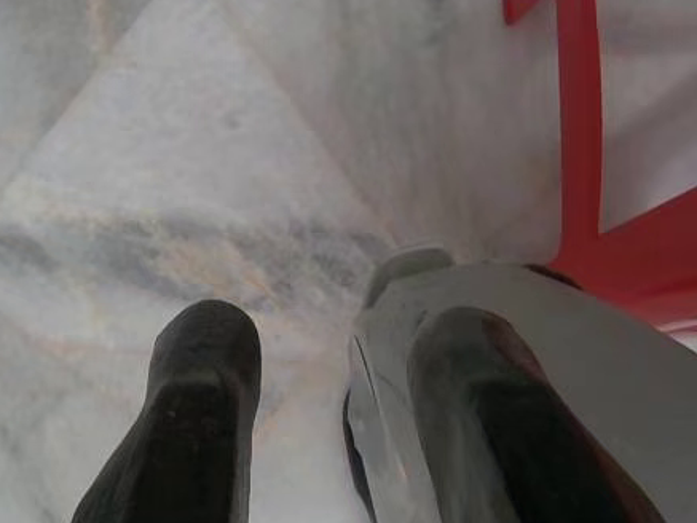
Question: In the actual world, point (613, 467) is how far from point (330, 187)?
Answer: The distance is about 50.2 centimetres.

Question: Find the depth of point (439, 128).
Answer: That's 56.7 centimetres.

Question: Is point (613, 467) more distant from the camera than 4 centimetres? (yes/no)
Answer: yes

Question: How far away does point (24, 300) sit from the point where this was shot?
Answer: Point (24, 300) sits about 54.0 centimetres away.

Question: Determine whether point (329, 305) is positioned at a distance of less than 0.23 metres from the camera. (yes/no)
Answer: no

